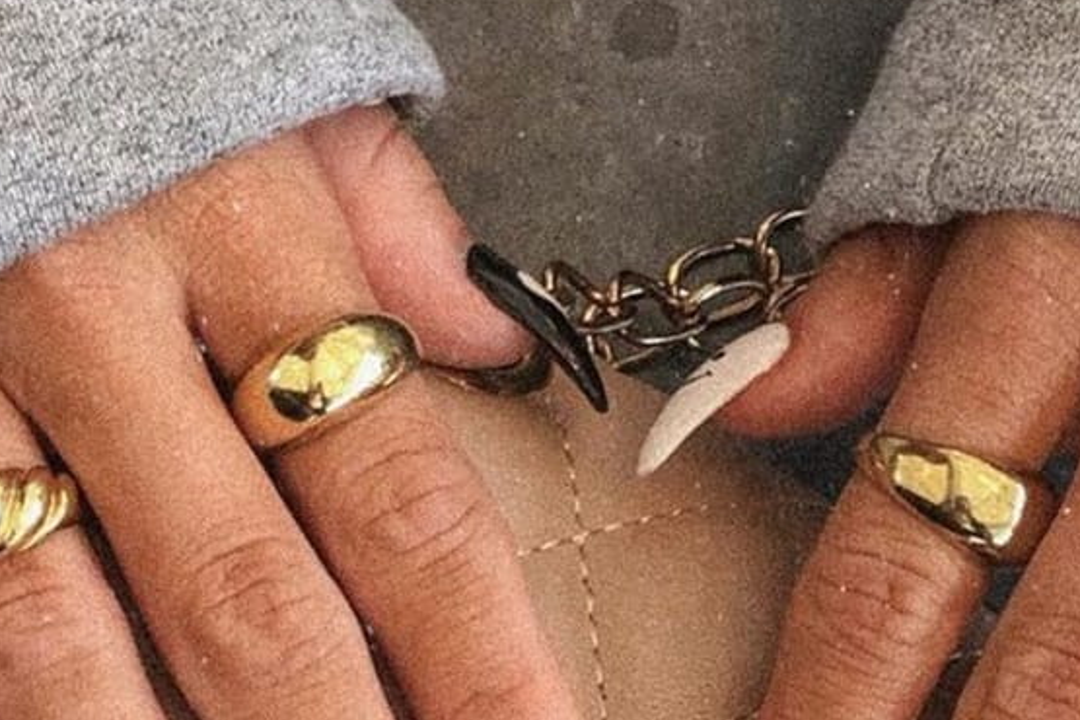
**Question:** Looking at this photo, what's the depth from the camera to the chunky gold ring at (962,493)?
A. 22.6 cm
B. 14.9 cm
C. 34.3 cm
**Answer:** C

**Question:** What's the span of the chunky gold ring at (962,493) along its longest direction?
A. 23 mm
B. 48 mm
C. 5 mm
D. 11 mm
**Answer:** A

